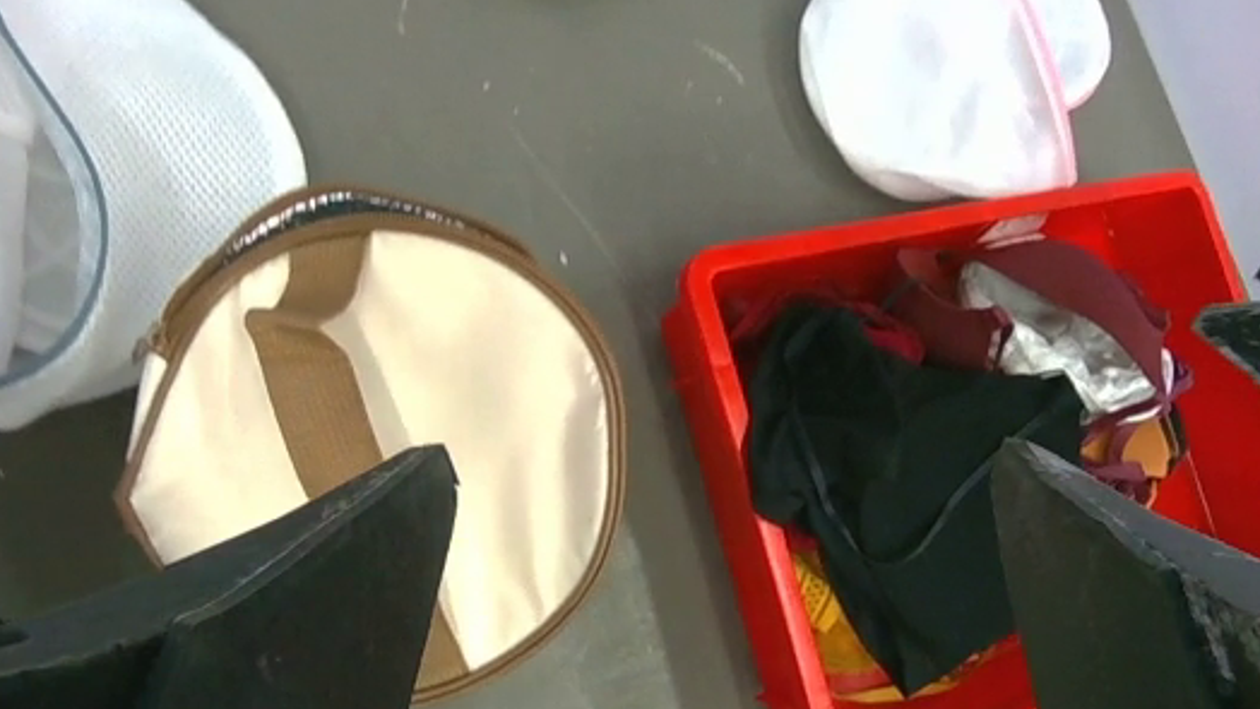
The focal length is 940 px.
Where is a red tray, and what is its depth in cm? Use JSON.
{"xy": [1241, 489], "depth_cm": 68.3}
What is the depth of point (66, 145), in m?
0.378
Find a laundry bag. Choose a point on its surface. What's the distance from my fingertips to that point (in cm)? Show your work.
Where the fingertips would meet: at (718, 468), depth ≈ 14.9 cm
Laundry bag: at (366, 323), depth ≈ 32.3 cm
Forward = object depth - fingertip depth = 32.3 - 14.9 = 17.4 cm
Right of the fingertips ≈ -12.0 cm
Down from the fingertips ≈ -2.8 cm
Straight-line distance = √(forward² + right² + down²) = √(17.4² + (-12.0)² + (-2.8)²) = 21.3 cm
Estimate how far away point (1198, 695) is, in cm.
8.5
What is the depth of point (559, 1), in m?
0.563
